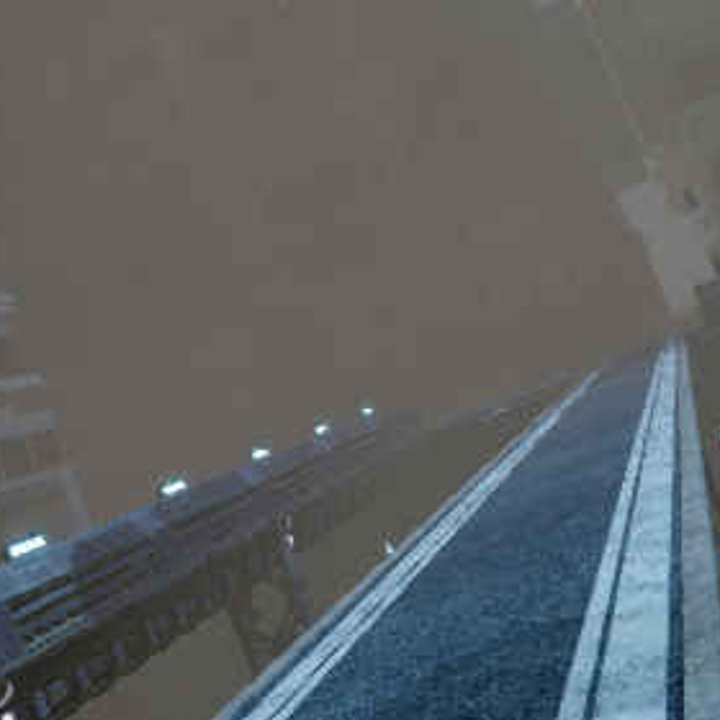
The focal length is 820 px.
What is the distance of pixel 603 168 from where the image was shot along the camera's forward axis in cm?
5605

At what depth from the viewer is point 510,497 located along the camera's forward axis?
13.8m

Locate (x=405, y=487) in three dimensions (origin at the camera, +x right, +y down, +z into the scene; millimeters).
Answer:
(2603, 6401, 42696)

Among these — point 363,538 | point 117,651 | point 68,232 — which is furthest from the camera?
point 68,232

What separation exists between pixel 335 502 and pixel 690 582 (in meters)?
29.9

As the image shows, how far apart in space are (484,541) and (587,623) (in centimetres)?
468

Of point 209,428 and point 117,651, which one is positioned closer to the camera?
point 117,651

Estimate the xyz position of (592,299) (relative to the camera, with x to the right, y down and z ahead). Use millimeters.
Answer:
(15488, -4035, 52265)

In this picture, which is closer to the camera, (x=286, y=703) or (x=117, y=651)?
(x=286, y=703)

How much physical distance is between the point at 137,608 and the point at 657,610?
19.3 m

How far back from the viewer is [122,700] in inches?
1950

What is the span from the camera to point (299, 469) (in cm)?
3287

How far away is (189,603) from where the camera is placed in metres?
25.5

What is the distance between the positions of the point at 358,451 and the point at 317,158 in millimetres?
25556

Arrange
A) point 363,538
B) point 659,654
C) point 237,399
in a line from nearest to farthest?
point 659,654, point 363,538, point 237,399

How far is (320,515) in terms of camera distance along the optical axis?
34083 millimetres

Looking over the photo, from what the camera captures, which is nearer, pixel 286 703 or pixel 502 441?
pixel 286 703

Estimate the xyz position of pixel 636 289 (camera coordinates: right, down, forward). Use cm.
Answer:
(1823, -467, 5159)

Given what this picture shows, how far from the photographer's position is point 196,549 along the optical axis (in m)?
25.9

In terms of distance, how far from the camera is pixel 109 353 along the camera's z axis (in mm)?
66584

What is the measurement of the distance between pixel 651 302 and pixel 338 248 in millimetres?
21463

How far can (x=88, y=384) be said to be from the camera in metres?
67.9

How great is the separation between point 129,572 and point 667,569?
18.4m
